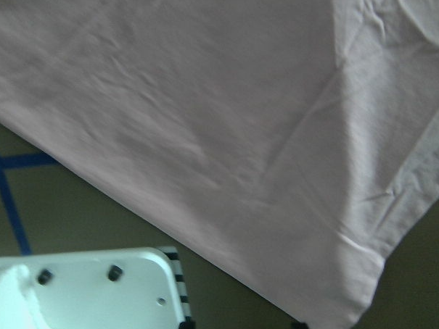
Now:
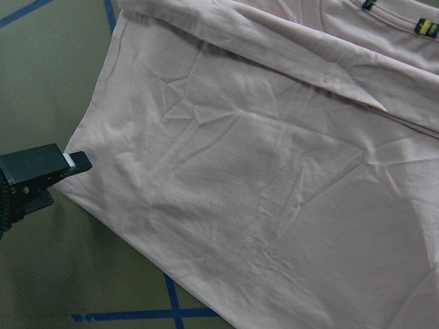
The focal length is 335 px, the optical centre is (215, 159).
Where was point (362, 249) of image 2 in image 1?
[251, 49]
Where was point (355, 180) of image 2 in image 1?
out of view
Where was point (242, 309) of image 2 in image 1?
[85, 148]
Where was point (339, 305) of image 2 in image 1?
[215, 133]
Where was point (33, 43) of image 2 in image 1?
out of view
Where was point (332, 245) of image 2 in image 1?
[211, 44]
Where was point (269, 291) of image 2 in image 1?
[122, 119]
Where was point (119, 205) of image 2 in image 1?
out of view
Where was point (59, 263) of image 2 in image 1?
out of view
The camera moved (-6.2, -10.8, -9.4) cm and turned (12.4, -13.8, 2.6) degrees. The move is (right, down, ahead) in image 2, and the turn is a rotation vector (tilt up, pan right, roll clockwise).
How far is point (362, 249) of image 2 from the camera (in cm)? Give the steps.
Same point in image 1: (251, 49)
Lens distortion: small
Corrected for the turn = (251, 49) rotated by (-12.4, 13.8, -2.6) degrees = (329, 118)
Parallax in y = 118 - 249 = -131 px
Pixels from centre = 118 - 159 = -41 px
Depth = (focal length · move down - pixels from centre · move ahead) / parallax = (335 · (-10.8) - (-41) · (-9.4)) / (-131) = (-3618 - 385.4) / (-131) = -4003.4 / (-131) = 30.6 cm
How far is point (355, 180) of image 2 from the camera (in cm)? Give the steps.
Same point in image 1: out of view, so can't triangulate
Depth by eye ≈ 30.2 cm
